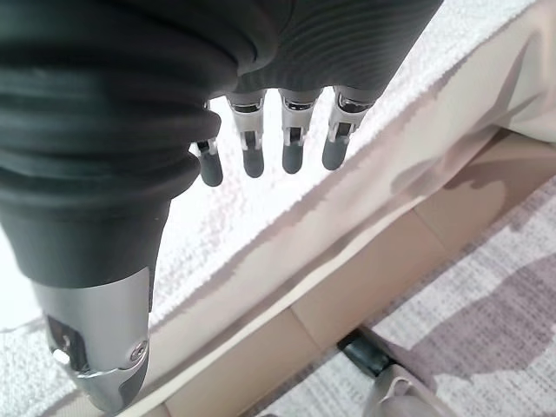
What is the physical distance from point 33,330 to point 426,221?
448 mm

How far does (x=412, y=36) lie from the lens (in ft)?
0.254

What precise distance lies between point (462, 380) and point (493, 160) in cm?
37.4

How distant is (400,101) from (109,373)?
0.866ft

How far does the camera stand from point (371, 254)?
36.8 centimetres

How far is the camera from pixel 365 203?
29.9cm

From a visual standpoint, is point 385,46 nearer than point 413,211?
Yes

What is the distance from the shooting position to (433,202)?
14.58 inches

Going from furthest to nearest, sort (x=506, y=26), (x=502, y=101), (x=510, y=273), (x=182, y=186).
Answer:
(x=510, y=273) → (x=502, y=101) → (x=506, y=26) → (x=182, y=186)

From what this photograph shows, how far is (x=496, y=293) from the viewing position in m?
0.524

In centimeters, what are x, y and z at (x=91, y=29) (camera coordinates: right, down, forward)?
(-2.4, -2.7, 3.8)

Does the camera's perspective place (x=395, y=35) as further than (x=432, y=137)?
No

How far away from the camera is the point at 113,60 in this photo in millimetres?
41

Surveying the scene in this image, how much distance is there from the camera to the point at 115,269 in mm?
58

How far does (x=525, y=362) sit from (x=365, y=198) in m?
0.465

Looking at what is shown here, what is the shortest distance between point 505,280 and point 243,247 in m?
0.576

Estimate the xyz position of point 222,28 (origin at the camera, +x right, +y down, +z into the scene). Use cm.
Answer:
(-0.8, -3.6, 5.2)

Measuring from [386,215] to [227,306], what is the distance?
23.0 cm

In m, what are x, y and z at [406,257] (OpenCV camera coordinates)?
(0.193, 0.048, 0.373)

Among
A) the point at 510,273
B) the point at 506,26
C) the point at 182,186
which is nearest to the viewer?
the point at 182,186

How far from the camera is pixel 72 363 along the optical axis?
0.203 feet

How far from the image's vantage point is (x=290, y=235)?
271mm
